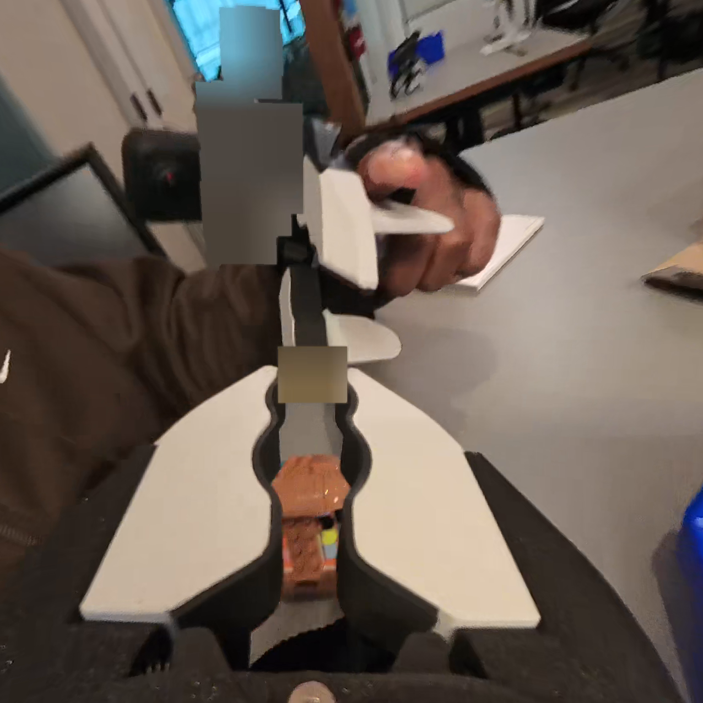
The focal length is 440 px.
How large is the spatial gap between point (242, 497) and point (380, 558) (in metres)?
0.027

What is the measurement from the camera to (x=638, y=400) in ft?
0.901

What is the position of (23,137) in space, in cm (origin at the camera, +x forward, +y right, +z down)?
(207.8, -154.8, -97.8)

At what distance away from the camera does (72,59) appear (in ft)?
8.294

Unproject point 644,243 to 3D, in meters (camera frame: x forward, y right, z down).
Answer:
(0.407, 0.239, -0.084)

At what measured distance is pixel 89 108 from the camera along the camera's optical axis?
2.551 meters

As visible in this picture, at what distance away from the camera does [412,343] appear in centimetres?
39.4

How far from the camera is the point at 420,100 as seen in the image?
5.924 ft

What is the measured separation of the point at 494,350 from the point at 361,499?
0.292m

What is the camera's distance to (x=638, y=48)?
12.624 feet

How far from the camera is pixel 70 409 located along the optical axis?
318 millimetres

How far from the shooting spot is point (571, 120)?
71.5cm

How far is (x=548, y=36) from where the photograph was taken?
1900 mm

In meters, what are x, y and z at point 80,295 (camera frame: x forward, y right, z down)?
(0.381, -0.243, -0.046)

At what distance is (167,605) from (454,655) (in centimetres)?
4.2

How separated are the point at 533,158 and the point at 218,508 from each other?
682 millimetres
